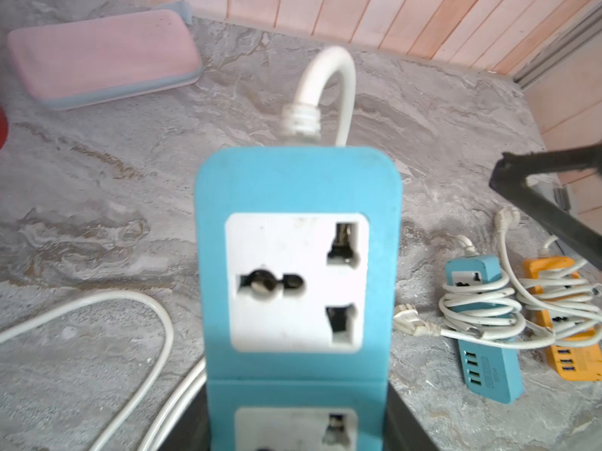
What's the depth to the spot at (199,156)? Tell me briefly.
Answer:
Close to 294 mm.
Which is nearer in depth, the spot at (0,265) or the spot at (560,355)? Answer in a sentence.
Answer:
That would be the spot at (0,265).
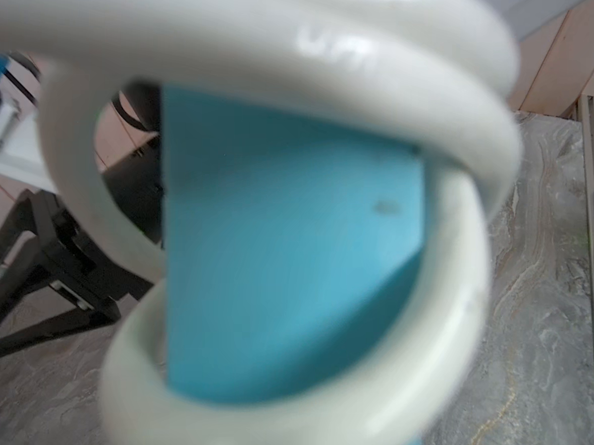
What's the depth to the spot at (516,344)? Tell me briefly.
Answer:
Close to 378 mm.
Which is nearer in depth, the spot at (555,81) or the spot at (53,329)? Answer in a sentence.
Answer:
That would be the spot at (53,329).
